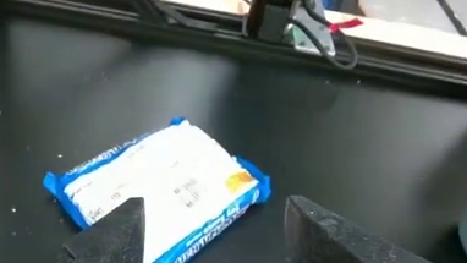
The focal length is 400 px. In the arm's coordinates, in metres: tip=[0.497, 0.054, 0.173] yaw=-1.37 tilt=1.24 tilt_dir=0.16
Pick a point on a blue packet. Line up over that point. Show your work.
Blue packet: at (159, 195)
Going straight down, the gripper lands: below the image
Error right in the image ~ -0.015 m
Error up in the image ~ 0.132 m
Image right, in the arm's axes = (cos(yaw), sin(yaw)) = (cos(-1.37), sin(-1.37)) = (0.199, -0.980)
Image up, in the arm's axes = (-sin(yaw), cos(yaw)) = (0.980, 0.199)
Move = error right * image right + error up * image up = -0.015 * (0.199, -0.980) + 0.132 * (0.980, 0.199) = (0.126, 0.041) m
New position = tip + move = (0.497, 0.054) + (0.126, 0.041) = (0.623, 0.095) m
Length of the move = sqrt(0.126**2 + 0.041**2) = 0.133 m
Lined up already (within 0.02 m)? 0.133 >= 0.02, so no
